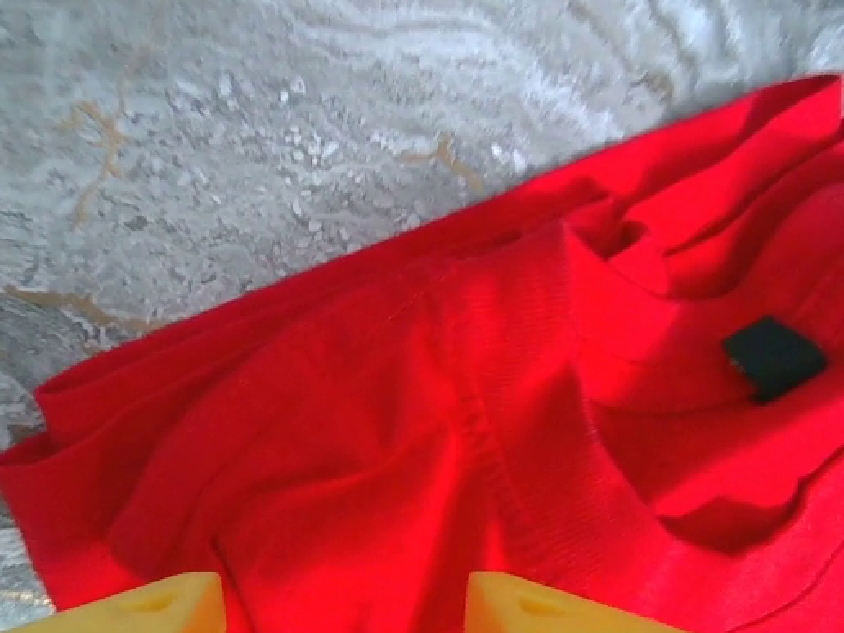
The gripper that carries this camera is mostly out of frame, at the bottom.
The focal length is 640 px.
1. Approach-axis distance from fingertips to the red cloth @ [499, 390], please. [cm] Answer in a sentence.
The gripper's remaining advance to be level with the red cloth @ [499, 390] is 3.8 cm.
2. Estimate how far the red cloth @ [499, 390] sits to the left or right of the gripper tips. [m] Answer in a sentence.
The arm's lateral step to align the jaws with the red cloth @ [499, 390] is 0.029 m to the right.
